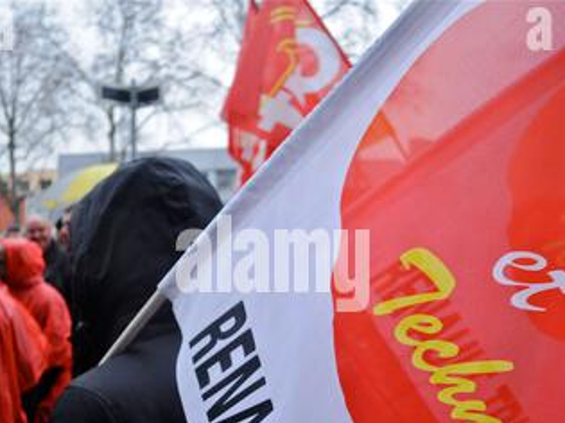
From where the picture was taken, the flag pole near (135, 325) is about 2.59 meters away.
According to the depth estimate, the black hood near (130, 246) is 2.77 meters from the camera.
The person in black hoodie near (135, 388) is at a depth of 2.60 meters.
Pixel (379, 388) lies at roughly 2.40 meters from the camera.
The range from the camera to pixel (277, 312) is 2.47 meters.
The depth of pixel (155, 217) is 2.78 meters.
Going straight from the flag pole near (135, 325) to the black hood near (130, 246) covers 0.25 meters.
